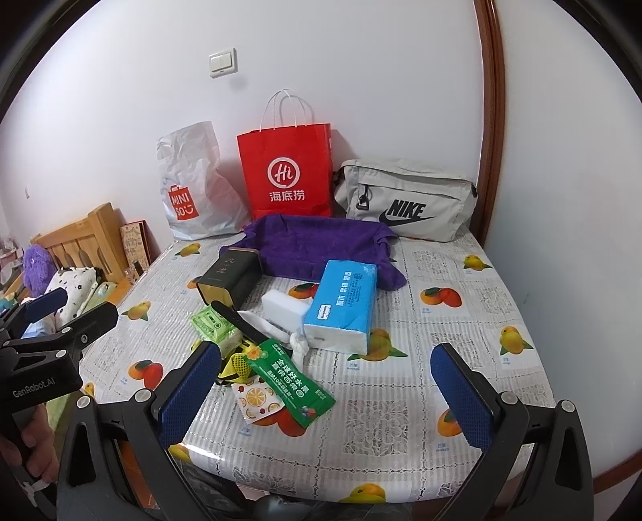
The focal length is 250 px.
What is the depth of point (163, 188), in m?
0.559
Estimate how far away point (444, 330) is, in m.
0.373
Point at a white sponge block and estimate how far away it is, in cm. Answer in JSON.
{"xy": [286, 311], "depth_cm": 36.9}
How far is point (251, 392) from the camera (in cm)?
30.0
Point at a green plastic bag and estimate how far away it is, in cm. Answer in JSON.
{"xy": [304, 398], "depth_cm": 28.6}
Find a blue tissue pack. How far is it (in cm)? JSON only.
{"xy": [337, 321], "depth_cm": 33.2}
